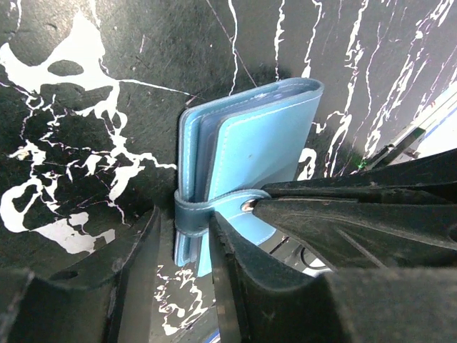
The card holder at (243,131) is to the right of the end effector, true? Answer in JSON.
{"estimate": true}
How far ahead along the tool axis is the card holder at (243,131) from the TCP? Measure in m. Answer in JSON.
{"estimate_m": 0.013}
